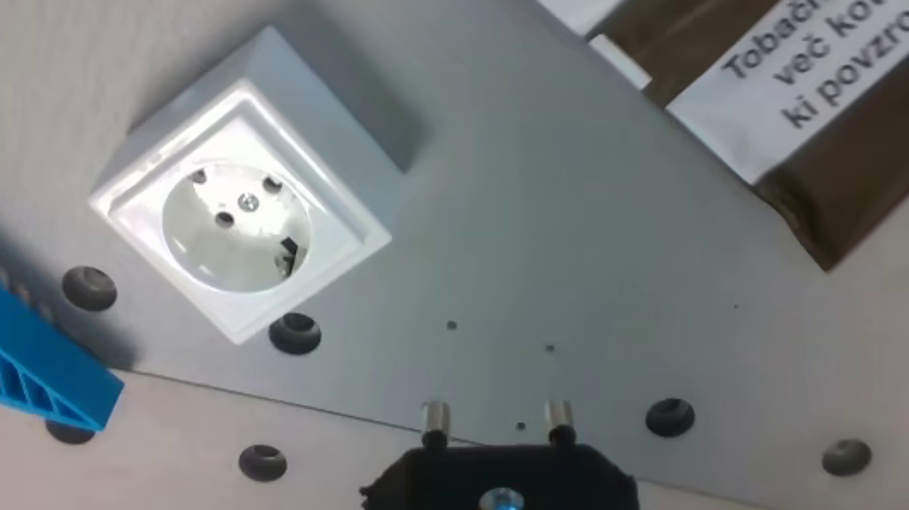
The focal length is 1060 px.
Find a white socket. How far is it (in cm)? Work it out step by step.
Position in the image: (252, 190)
Edges: (161, 273), (347, 111)
Size in the image = √((347 - 161)² + (273 - 111)²) = 247 px
Physical size ≈ 7.2 cm
Depth = focal length · physical size / size in the image = 1060 · 7.2 / 247 = 30.9 cm
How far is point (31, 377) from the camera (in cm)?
33.4
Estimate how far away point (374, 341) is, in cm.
36.5
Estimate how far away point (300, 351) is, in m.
0.367
